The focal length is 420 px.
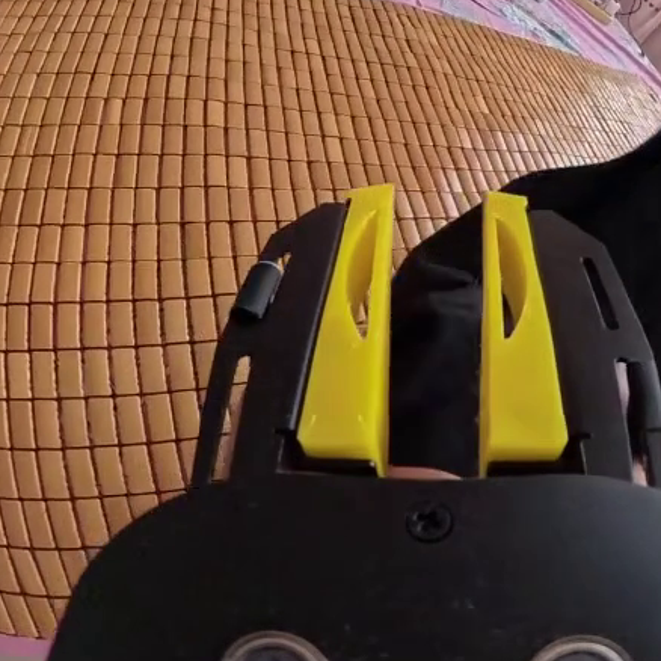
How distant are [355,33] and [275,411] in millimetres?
700

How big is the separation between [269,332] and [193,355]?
0.317 metres

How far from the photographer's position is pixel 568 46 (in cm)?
82.3

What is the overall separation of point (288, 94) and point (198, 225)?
0.747 feet

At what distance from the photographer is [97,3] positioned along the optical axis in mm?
453

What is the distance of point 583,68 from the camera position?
792 millimetres

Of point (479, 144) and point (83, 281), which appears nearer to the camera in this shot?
point (83, 281)

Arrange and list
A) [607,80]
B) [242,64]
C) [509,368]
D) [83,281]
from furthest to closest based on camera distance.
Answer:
[607,80], [242,64], [83,281], [509,368]

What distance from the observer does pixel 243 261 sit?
420mm

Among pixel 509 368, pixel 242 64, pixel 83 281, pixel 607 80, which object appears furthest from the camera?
pixel 607 80

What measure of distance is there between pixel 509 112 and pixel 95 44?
669 millimetres

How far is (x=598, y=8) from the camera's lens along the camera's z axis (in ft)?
3.147

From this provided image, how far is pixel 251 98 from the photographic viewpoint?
0.480 meters

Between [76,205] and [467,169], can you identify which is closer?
[76,205]

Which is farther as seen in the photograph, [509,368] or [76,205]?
[76,205]

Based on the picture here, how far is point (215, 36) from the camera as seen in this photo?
1.619 ft

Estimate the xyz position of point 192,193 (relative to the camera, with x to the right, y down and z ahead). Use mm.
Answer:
(-148, -131, 424)

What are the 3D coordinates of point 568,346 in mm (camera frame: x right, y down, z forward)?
(44, 5, 74)

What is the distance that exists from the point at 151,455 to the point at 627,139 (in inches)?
40.79

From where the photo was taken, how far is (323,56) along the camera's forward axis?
1.780 ft

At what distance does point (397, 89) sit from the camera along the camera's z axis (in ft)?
1.849

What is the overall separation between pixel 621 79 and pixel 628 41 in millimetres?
429

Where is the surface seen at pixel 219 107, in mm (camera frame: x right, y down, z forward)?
(-146, -251, 463)
